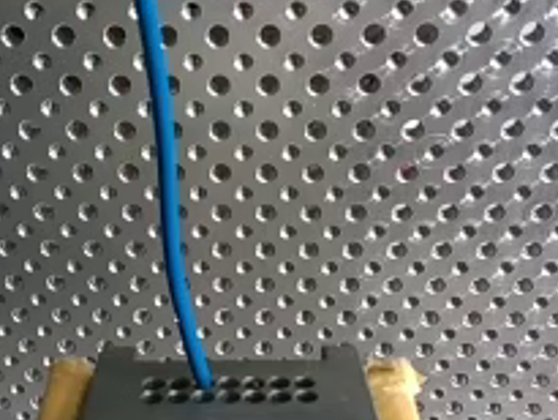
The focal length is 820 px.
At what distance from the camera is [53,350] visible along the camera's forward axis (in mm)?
402

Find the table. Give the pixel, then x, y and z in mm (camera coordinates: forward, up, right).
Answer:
(523, 126), at (337, 32, 97)

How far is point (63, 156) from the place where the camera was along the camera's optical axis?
34.7 centimetres

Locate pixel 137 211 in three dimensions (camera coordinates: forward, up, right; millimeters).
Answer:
(367, 0, -64)

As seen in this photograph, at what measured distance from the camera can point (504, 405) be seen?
427 millimetres

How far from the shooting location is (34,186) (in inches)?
13.91

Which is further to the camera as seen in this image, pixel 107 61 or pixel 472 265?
pixel 472 265

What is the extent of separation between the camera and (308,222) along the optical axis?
36.8 centimetres

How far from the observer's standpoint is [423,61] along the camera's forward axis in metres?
0.326

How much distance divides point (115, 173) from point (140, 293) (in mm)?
65

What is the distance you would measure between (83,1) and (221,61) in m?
0.057

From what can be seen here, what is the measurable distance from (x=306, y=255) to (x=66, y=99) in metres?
0.127

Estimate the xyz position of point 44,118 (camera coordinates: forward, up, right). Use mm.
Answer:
(337, 38, -97)

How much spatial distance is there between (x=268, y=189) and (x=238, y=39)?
69mm

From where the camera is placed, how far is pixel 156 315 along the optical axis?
39.2 cm

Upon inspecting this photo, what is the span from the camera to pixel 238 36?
0.320 metres

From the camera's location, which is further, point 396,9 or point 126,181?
point 126,181

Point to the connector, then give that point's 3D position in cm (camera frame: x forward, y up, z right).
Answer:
[227,415], at (10.3, -2.6, -0.7)

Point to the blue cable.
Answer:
[167, 167]
